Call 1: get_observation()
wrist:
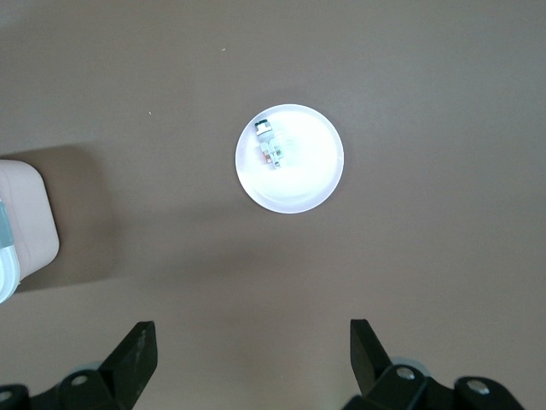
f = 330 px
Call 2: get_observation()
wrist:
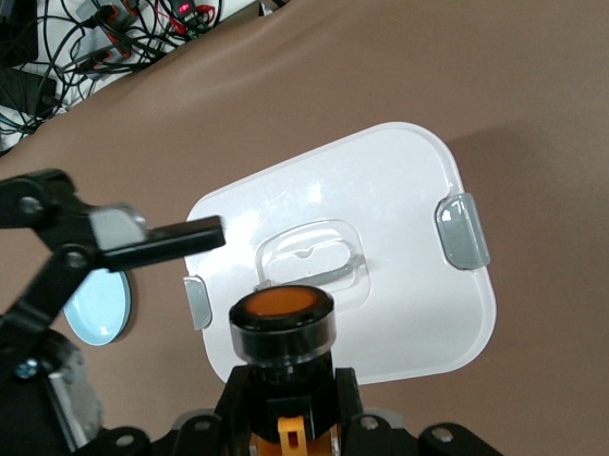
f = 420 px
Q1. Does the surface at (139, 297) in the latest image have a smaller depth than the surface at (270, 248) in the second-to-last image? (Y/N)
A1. N

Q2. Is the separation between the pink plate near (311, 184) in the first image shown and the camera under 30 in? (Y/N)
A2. Y

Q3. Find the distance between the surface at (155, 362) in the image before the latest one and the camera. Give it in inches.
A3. around 5.9 in

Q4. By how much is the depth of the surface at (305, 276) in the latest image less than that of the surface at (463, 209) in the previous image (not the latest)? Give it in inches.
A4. 5.8 in

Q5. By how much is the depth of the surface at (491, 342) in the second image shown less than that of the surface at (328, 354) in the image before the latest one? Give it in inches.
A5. 5.5 in

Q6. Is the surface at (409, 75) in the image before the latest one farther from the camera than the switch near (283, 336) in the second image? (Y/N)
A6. Y

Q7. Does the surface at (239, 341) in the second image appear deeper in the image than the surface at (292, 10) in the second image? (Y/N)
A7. N

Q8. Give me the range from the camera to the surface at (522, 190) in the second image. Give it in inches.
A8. around 18.6 in

